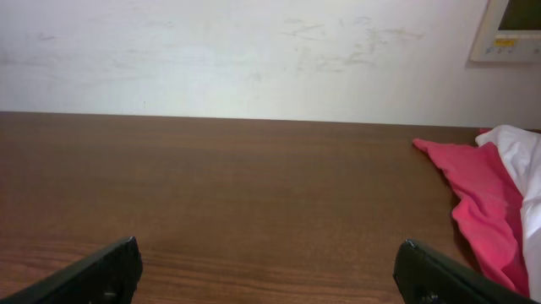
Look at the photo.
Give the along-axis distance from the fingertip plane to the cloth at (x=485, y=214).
8.3 in
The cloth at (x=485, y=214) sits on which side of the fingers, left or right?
right
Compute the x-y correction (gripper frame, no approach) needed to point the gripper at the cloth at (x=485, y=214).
10.8 in to the right and 5.7 in down
